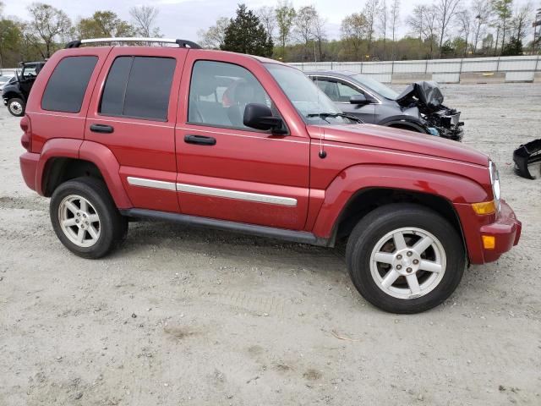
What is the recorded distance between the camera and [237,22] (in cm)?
5528

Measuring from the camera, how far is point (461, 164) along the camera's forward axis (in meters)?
3.17

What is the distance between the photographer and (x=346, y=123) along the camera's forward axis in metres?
3.97

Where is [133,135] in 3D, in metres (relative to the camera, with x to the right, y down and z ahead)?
(-1.18, -0.58, 3.85)

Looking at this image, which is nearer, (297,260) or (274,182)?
(274,182)

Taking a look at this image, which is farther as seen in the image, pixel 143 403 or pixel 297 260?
pixel 297 260

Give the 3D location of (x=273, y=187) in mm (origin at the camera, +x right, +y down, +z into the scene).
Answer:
(23, -124, 3516)

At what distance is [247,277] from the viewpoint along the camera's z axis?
397 centimetres

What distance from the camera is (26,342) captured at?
304 centimetres

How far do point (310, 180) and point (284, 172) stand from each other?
21cm

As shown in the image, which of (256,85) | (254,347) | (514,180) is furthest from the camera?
(514,180)

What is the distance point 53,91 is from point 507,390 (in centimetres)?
437

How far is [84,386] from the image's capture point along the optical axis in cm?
263

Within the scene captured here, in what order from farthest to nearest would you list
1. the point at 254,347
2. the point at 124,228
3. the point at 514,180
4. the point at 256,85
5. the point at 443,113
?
the point at 443,113 > the point at 514,180 > the point at 124,228 > the point at 256,85 > the point at 254,347

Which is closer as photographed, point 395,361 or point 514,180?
point 395,361

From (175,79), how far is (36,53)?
89428mm

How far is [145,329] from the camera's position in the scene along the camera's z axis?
320cm

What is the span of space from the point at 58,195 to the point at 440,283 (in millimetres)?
3499

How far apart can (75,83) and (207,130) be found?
4.87 ft

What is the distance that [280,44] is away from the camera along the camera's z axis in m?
77.6

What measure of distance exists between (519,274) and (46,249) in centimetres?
460

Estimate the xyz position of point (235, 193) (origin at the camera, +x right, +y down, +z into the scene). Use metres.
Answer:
(-0.29, -0.08, 3.62)

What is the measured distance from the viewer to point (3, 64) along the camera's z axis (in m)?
75.2
